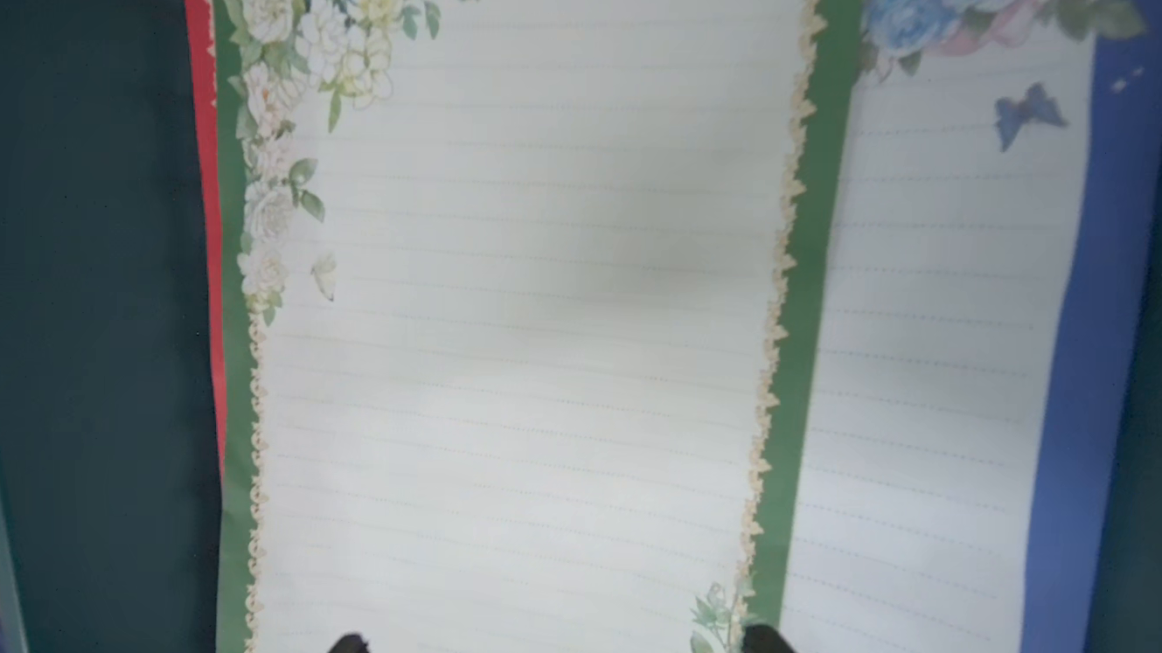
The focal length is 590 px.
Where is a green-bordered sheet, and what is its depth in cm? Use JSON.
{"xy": [531, 120], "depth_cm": 15.2}
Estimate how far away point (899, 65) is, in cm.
12.4
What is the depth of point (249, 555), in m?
0.188
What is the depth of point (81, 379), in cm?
14.9
